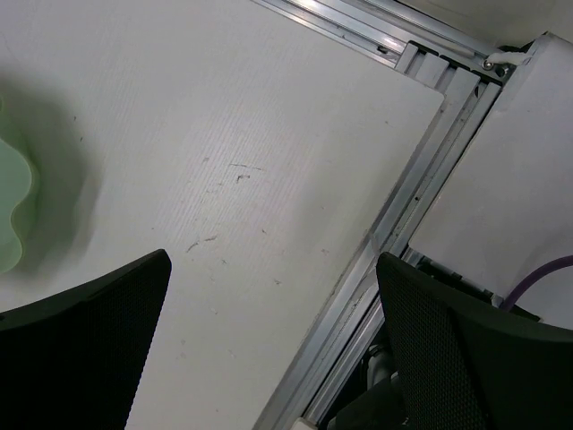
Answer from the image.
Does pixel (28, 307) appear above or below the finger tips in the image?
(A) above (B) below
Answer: B
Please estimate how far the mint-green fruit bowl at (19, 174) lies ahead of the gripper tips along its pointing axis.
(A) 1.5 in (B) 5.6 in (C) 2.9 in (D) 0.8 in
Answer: B
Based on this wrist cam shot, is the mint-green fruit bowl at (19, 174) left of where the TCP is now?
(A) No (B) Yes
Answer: B
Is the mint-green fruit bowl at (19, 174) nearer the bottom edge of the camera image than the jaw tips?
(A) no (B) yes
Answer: A
